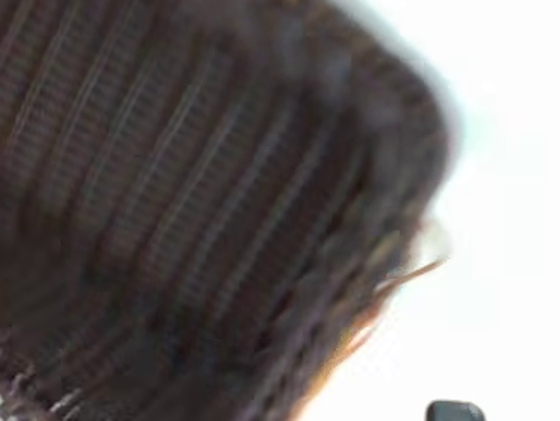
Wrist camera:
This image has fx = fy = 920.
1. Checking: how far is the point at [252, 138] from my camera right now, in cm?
About 45.7 cm from the camera.
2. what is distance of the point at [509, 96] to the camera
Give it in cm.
It's roughly 48.0 cm from the lens.
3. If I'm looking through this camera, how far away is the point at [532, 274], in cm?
I'd say 48.9 cm.
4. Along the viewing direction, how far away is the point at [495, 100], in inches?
18.9 in.
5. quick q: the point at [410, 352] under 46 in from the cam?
Yes.
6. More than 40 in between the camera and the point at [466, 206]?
No.
